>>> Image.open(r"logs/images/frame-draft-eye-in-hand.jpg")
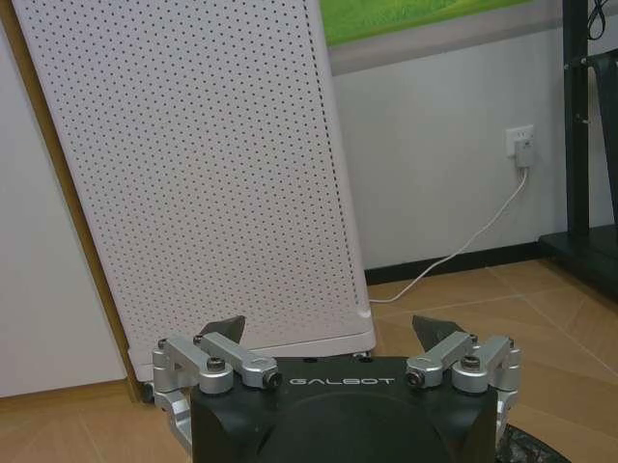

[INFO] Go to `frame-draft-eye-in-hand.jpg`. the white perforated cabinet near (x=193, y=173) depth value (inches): 29.3
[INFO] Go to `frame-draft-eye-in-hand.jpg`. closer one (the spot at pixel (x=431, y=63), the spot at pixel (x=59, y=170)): spot at pixel (x=59, y=170)
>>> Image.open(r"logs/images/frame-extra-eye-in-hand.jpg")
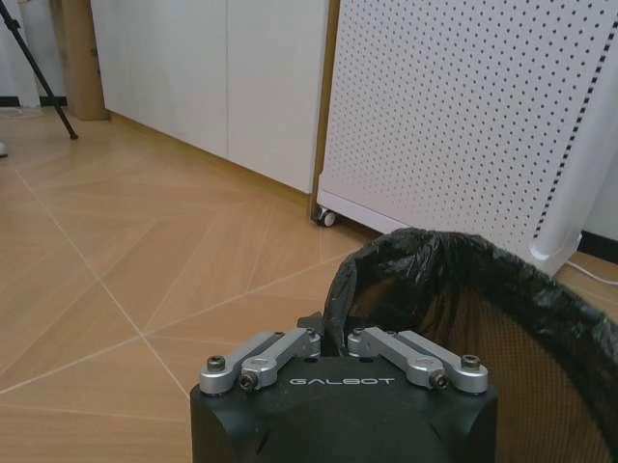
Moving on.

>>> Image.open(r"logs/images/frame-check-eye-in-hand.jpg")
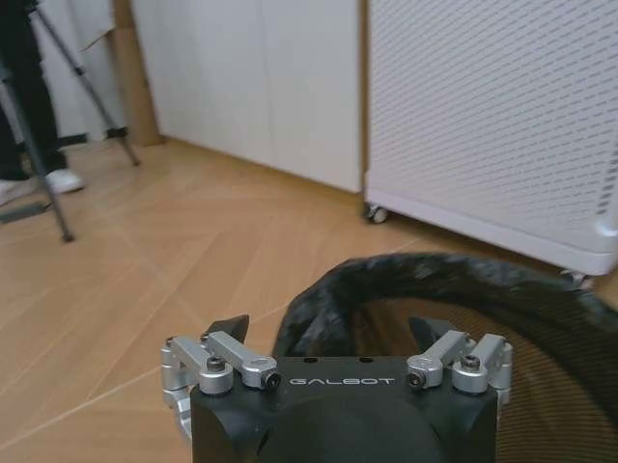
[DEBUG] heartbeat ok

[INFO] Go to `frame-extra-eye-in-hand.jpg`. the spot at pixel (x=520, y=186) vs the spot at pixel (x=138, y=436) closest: spot at pixel (x=138, y=436)
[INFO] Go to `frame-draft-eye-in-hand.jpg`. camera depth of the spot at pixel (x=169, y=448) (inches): 28.7
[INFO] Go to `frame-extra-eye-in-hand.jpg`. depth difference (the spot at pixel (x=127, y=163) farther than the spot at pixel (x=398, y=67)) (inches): 25.3
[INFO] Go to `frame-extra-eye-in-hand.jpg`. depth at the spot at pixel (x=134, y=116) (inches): 69.5
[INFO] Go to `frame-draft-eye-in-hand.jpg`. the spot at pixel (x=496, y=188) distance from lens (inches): 47.3
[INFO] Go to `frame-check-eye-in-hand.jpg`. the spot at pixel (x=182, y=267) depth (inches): 34.6
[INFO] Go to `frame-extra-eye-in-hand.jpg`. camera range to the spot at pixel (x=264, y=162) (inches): 44.7
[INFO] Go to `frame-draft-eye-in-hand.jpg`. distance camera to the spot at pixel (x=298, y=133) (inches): 28.1
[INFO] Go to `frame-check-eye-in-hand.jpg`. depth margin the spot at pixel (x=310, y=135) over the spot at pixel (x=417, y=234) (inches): 6.8
